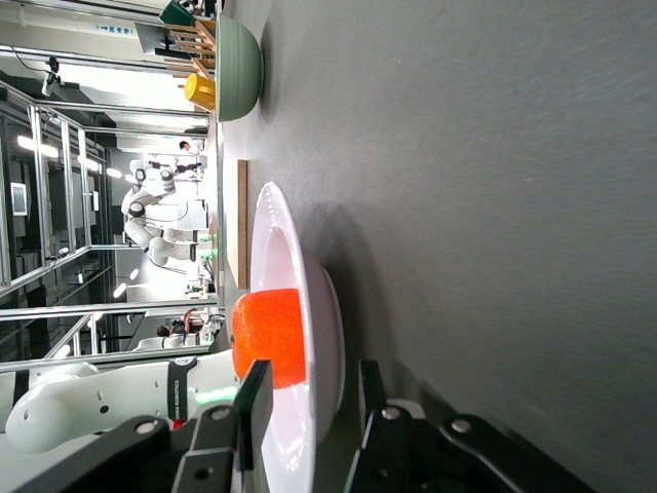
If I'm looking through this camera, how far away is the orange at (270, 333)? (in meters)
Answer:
around 0.207 m
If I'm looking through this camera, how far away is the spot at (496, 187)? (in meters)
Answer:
around 0.112 m
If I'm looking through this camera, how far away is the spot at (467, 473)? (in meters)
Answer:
around 0.100 m
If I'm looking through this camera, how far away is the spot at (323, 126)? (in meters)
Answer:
around 0.265 m
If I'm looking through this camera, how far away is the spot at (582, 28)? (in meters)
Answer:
around 0.086 m
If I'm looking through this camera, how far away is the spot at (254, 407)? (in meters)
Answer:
around 0.132 m
